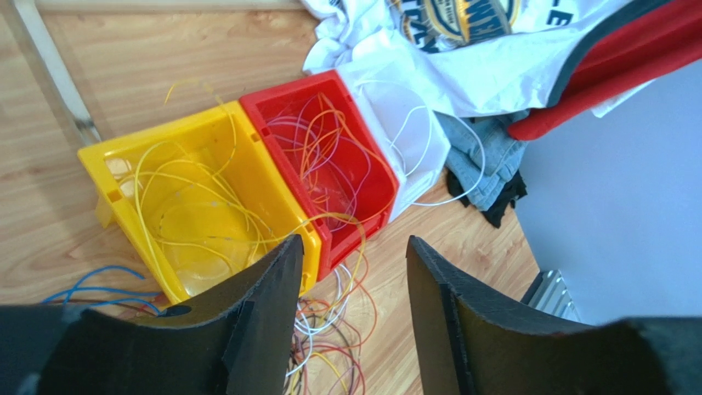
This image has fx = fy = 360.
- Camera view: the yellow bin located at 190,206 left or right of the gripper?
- left
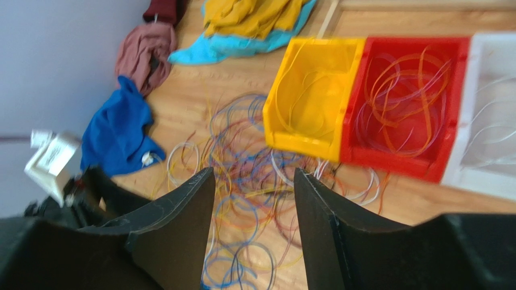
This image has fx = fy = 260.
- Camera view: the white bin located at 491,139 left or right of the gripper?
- right
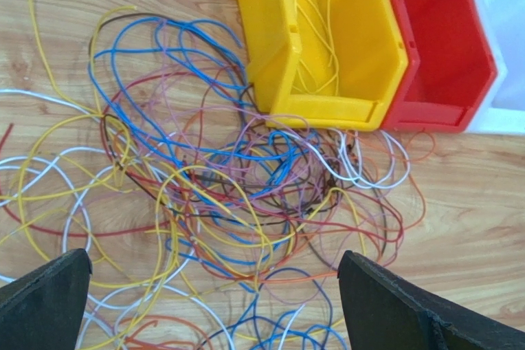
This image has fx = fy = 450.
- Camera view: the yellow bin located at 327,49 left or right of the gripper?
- right
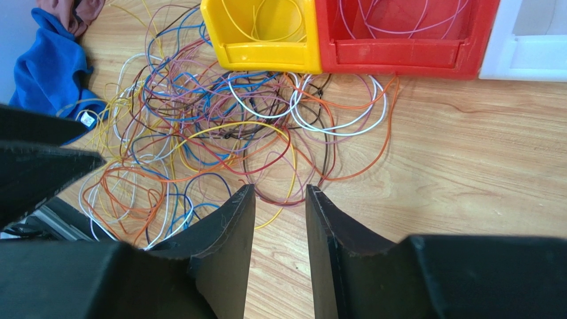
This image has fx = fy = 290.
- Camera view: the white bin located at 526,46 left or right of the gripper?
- right
